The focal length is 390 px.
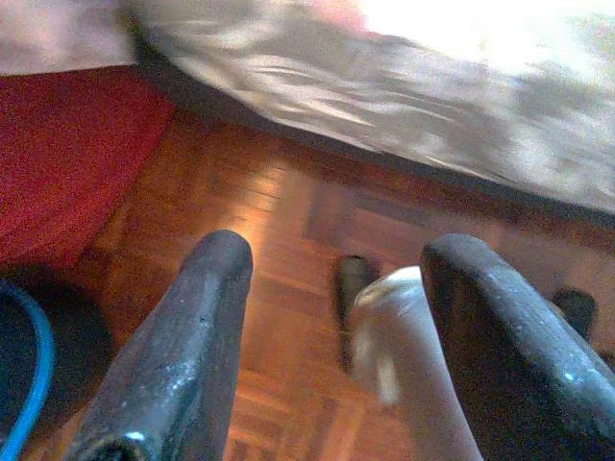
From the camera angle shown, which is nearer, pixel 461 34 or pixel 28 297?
pixel 461 34

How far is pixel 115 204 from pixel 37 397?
1.006 feet

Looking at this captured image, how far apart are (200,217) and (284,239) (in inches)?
6.16

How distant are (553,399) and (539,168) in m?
0.391

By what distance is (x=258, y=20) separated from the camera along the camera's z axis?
0.313 metres

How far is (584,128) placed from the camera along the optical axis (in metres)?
0.308

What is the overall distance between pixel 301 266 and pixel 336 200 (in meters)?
0.131

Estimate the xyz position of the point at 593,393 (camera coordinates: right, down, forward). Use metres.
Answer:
(0.040, 0.023, 0.053)

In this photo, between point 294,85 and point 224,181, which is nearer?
point 294,85

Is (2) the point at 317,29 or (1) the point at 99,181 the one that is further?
(1) the point at 99,181

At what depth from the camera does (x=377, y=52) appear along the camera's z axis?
30.0 cm

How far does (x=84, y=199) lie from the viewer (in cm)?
56.9

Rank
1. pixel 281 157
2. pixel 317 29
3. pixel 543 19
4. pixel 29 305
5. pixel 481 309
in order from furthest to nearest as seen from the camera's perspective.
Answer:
1. pixel 281 157
2. pixel 29 305
3. pixel 317 29
4. pixel 543 19
5. pixel 481 309

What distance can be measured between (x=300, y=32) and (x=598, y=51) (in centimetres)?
21.3

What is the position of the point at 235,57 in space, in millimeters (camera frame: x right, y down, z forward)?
(-67, -164, 362)

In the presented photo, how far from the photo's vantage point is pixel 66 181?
1.711ft

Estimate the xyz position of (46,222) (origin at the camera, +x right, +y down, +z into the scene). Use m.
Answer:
(-0.365, -0.011, 0.536)

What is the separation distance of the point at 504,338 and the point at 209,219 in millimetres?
655

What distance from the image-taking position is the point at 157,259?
69.2cm

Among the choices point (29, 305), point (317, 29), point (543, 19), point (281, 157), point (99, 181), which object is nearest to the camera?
point (543, 19)

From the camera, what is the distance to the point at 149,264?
69.3cm

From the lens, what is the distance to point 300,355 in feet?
2.220

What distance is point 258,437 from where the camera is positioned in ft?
2.247
